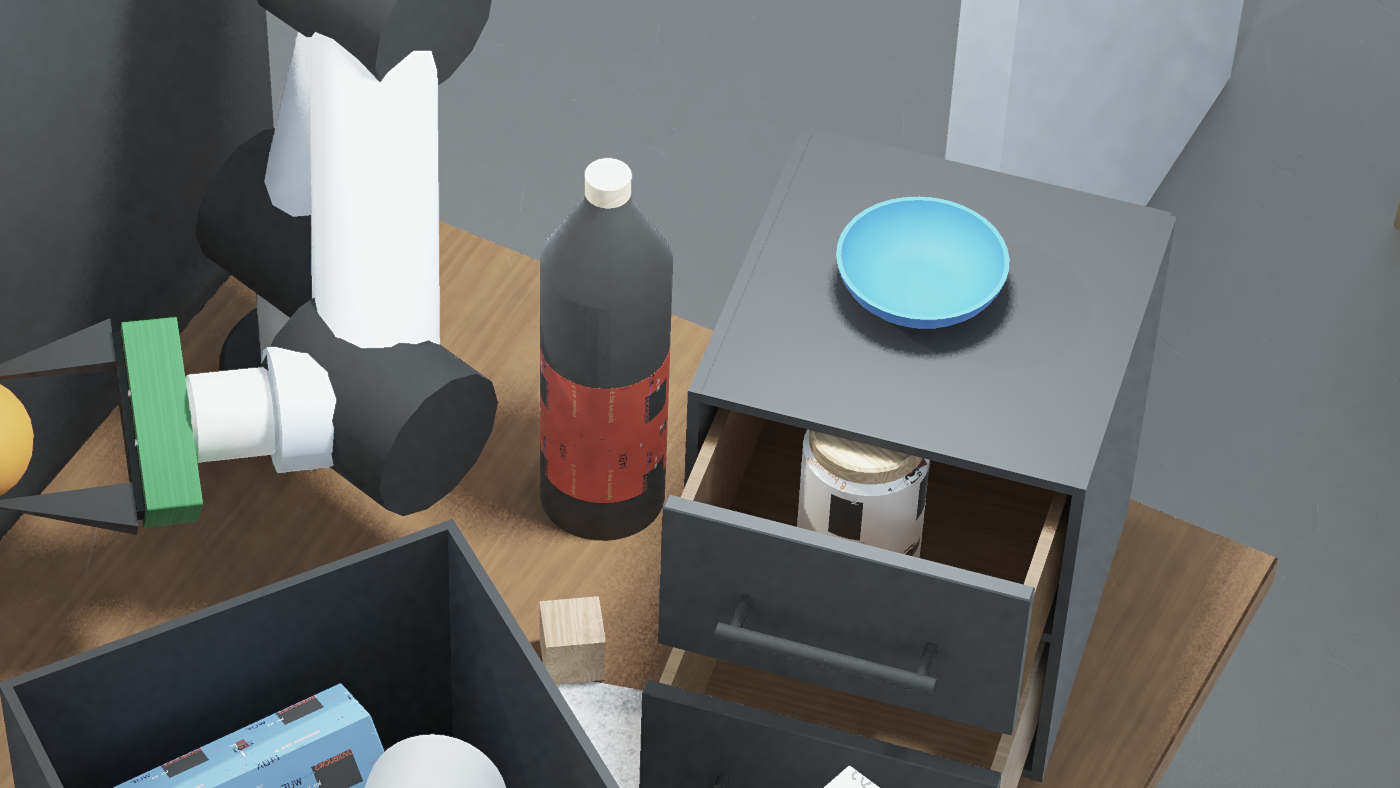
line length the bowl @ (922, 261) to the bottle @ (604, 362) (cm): 23
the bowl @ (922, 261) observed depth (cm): 256
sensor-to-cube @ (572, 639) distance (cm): 267
